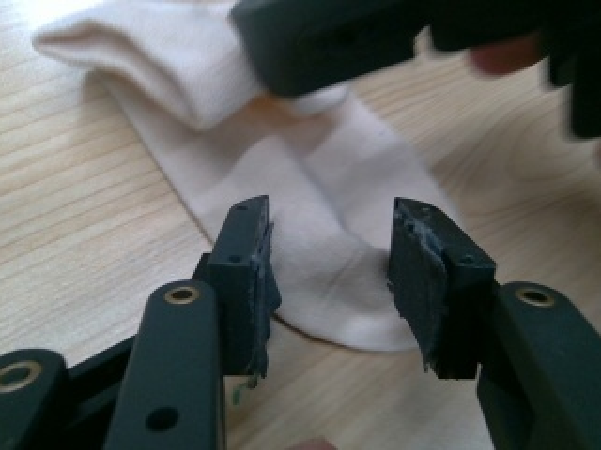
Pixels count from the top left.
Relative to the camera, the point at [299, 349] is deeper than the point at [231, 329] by 33 mm.
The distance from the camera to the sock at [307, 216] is 106 mm.
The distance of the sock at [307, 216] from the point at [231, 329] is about 42 mm.
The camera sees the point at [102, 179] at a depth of 118 mm.
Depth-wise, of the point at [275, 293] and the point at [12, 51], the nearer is the point at [275, 293].
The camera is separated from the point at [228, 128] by 129 mm.
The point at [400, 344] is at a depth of 110 mm.
